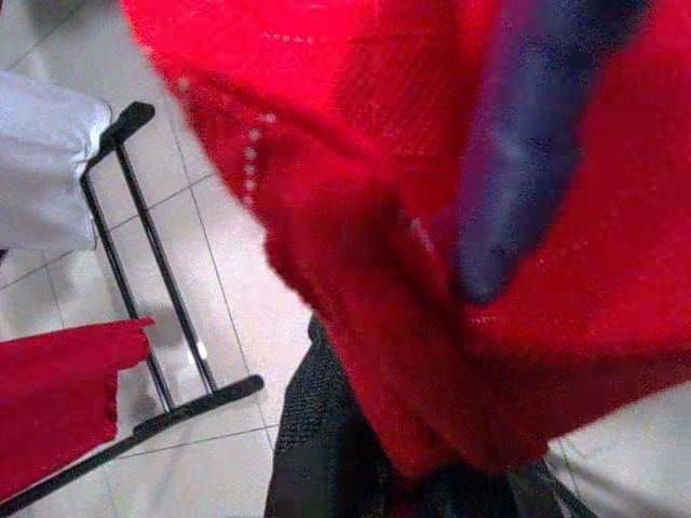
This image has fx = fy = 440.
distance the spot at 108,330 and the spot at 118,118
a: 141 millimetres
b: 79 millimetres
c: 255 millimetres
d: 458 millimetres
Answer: d: 458 millimetres
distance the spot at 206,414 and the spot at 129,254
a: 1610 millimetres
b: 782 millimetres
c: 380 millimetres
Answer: c: 380 millimetres
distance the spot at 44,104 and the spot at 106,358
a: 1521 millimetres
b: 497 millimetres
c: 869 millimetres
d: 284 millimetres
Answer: b: 497 millimetres
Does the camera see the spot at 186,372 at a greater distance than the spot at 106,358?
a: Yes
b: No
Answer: a: Yes
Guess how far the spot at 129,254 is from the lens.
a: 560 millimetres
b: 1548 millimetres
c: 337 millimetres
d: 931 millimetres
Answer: d: 931 millimetres
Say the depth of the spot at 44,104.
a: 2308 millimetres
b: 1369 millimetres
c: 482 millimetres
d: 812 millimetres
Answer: d: 812 millimetres
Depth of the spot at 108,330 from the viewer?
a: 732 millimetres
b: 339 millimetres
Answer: a: 732 millimetres
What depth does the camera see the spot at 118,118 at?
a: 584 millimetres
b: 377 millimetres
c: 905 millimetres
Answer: c: 905 millimetres
